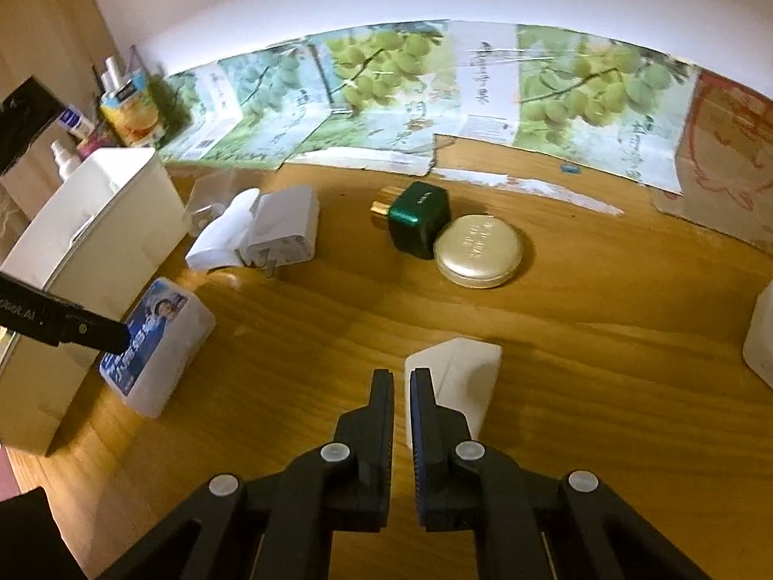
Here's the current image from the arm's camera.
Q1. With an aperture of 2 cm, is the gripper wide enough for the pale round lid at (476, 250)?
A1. No.

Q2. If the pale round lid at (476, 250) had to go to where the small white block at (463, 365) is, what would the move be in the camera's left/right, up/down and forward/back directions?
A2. 1.5 cm left; 5.8 cm down; 4.3 cm back.

